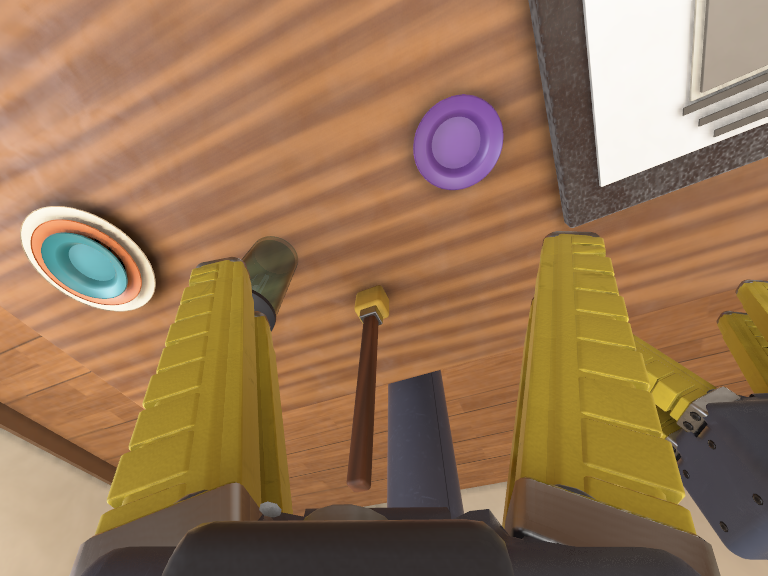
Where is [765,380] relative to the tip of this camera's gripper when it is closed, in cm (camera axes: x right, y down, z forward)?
(23.8, 5.9, 5.9)

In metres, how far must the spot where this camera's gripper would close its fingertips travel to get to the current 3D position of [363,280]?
0.35

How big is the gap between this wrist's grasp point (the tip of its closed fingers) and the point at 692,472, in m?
0.18

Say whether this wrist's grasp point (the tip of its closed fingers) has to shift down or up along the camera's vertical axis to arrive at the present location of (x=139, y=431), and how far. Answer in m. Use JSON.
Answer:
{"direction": "down", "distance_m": 0.032}

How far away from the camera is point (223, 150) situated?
0.39 m

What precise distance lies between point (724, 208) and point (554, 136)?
266 millimetres

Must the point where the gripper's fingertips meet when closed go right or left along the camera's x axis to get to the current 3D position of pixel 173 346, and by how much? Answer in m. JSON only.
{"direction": "left", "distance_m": 0.064}

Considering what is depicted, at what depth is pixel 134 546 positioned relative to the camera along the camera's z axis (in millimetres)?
51

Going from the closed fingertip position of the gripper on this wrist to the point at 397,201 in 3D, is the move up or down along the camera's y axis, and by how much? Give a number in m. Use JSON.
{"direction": "up", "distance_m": 0.111}

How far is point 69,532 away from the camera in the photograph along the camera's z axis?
205.7 centimetres

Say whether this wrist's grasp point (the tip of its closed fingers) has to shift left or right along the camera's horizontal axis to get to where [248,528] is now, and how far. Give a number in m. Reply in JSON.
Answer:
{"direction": "left", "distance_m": 0.017}

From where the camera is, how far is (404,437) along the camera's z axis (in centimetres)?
69.8

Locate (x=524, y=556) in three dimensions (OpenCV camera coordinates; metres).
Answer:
(0.019, 0.036, 0.044)

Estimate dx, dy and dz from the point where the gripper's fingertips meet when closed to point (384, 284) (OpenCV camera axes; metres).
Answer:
(-0.003, -0.005, 0.349)

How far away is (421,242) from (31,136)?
0.49m

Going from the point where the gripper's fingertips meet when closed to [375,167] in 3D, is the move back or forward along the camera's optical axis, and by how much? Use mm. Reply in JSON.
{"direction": "forward", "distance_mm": 250}

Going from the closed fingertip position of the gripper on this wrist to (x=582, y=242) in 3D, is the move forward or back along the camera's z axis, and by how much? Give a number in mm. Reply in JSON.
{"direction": "back", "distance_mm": 31}

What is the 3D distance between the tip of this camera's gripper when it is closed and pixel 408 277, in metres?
0.34

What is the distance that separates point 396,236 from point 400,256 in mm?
32

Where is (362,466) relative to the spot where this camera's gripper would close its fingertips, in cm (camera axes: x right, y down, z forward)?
(-2.2, 15.7, 13.6)
